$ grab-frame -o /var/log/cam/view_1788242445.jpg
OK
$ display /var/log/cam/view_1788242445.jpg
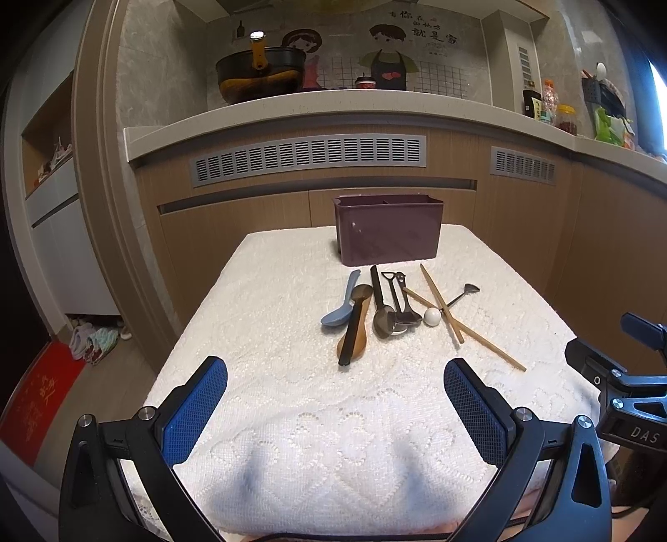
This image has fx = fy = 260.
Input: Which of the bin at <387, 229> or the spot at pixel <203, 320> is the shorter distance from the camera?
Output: The spot at pixel <203, 320>.
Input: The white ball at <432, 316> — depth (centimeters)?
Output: 28.6 cm.
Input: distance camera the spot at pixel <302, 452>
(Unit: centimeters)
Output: 16.7 cm.
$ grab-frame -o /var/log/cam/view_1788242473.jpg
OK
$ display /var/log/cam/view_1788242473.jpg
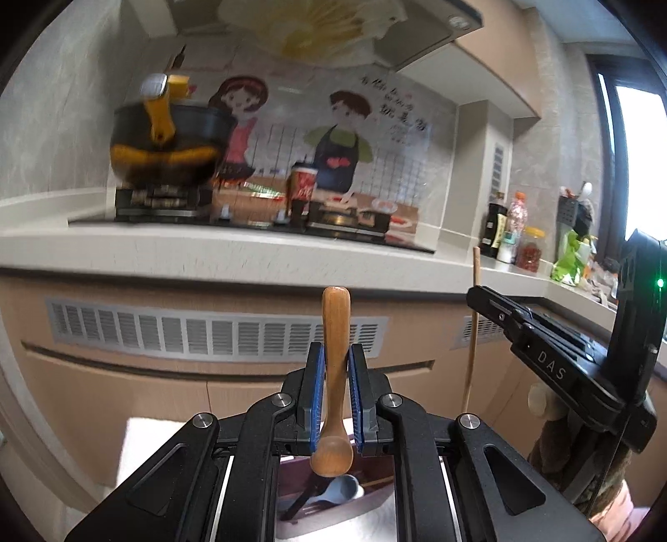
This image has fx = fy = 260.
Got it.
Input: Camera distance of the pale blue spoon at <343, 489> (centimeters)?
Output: 21.8 cm.
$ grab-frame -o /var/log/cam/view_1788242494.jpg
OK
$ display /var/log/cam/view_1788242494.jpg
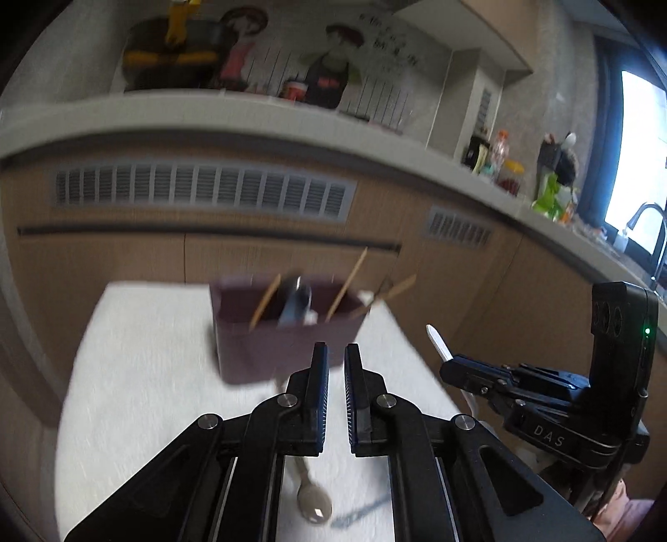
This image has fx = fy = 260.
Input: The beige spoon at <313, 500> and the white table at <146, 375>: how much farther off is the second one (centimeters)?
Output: 6.2 cm.
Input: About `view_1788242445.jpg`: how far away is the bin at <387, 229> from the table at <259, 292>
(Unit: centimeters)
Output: 22.5 cm.
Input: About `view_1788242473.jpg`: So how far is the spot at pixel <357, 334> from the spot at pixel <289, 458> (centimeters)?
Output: 21.5 cm.
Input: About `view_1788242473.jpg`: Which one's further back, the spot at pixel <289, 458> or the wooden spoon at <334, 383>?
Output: The spot at pixel <289, 458>.
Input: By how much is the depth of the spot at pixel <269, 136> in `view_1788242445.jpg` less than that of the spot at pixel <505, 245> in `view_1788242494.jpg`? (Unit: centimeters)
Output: 16.4 cm.
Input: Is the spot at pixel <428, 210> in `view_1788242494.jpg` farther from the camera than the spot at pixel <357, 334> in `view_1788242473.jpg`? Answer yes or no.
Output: Yes.
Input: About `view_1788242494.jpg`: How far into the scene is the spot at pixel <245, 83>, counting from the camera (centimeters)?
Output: 65.4 cm.
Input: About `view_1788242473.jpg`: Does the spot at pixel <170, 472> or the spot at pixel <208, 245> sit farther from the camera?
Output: The spot at pixel <208, 245>.
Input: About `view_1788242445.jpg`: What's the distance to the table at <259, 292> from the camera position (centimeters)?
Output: 37.7 cm.
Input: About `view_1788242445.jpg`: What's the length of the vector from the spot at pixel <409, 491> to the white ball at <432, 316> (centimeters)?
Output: 19.9 cm.
